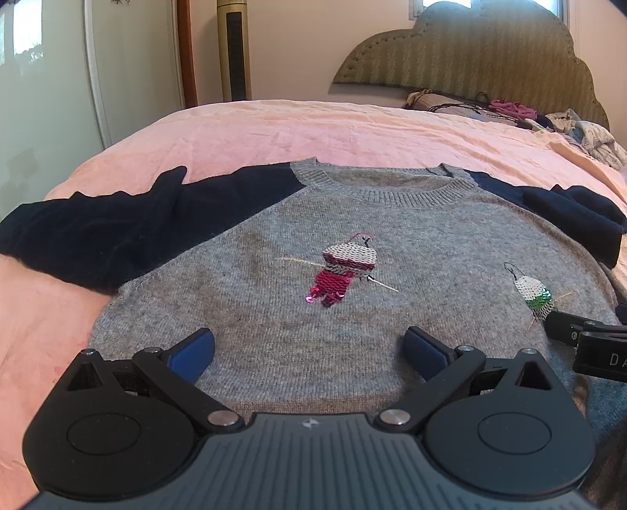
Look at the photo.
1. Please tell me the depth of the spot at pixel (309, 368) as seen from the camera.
approx. 13.3 cm
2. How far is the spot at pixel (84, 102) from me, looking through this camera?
approx. 56.9 cm
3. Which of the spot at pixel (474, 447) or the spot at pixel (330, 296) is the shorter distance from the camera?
the spot at pixel (474, 447)
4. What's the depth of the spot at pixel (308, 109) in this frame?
approx. 53.5 cm
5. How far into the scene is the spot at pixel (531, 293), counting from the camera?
approx. 15.8 cm
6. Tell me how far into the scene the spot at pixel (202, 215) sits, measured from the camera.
approx. 22.7 cm
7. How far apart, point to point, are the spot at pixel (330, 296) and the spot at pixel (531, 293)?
approx. 14.0 cm
